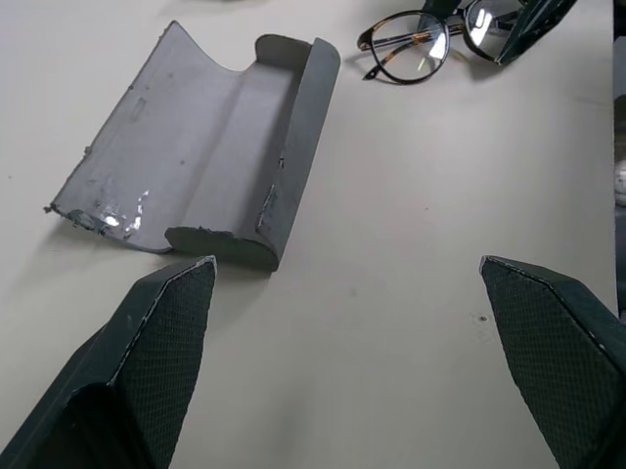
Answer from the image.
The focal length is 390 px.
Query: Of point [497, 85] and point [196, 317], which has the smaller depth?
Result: point [196, 317]
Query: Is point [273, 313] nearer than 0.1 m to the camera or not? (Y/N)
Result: N
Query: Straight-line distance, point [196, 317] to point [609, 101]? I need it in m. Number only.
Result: 0.292
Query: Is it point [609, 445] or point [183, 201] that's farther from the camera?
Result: point [183, 201]
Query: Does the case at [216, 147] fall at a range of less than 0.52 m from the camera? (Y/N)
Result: Y
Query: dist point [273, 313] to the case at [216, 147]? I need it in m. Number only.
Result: 0.121
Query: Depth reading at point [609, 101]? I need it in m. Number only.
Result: 0.249
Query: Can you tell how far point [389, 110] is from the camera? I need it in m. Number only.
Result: 0.254
